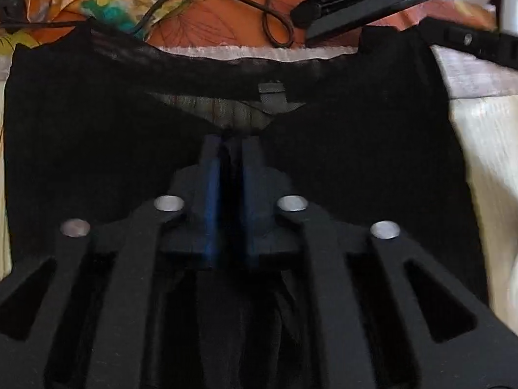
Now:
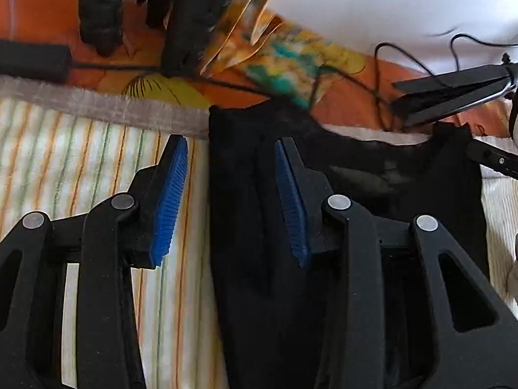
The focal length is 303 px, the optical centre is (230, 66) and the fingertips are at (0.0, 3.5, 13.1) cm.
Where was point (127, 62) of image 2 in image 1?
out of view
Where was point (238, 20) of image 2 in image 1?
out of view
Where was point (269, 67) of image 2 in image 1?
out of view
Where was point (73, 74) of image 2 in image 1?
out of view
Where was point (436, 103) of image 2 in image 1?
[353, 2]
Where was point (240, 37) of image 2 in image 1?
out of view
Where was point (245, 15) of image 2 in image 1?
out of view
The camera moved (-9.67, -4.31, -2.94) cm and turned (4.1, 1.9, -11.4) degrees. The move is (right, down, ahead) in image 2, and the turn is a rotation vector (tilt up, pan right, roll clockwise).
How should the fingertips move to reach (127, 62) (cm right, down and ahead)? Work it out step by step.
Match in image 1: out of view, so can't triangulate
Estimated depth ≈ 17.1 cm
Right of the camera ≈ -6.1 cm
Down from the camera ≈ -0.3 cm
Offset = (right, down, depth) − fingertips = (-6.1, -0.3, 17.1) − (0.0, 3.5, 13.1) = (-6.1, -3.8, 4.0) cm
Is that point where the fingertips would close? no
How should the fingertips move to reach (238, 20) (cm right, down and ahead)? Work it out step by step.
Match in image 1: out of view, so can't triangulate
Estimated depth ≈ 15.4 cm
Right of the camera = (x − centre x) × depth ÷ focal length = (238 − 230) × 15.4 ÷ 303 = 0.4 cm
Down from the camera = (y − centre y) × depth ÷ focal length = (20 − 66) × 15.4 ÷ 303 = -2.3 cm
Offset = (right, down, depth) − fingertips = (0.4, -2.3, 15.4) − (0.0, 3.5, 13.1) = (0.4, -5.8, 2.3) cm
Is that point where the fingertips would close? no
